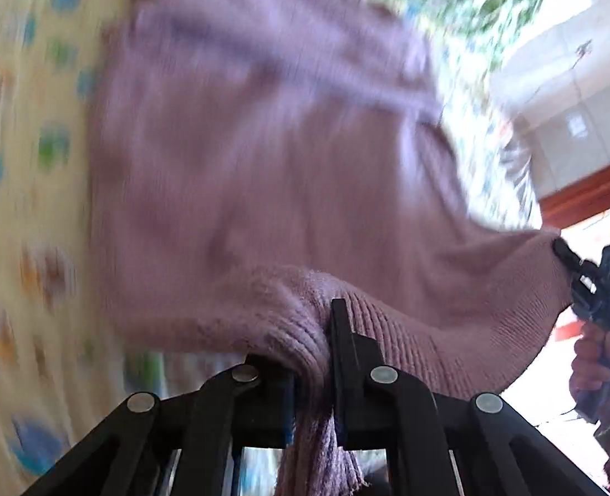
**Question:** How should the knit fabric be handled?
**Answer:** Grip it firmly by the edges and move it gently so the knit doesn't stretch or snag.

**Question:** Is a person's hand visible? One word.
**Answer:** Yes

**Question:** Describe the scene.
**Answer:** A dusty pink knit garment is spread over a pale yellow patterned surface, with black gripper fingers pinching its near edge. On the right, a hand holds another dark device that grips a corner of the fabric. Pale tiles and a reddish-brown edge are visible in the background.

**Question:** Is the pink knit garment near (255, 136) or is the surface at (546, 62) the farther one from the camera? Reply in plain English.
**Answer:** Ranking the pink knit garment near (255, 136) and the surface at (546, 62) by depth, the farther comes out as the surface at (546, 62).

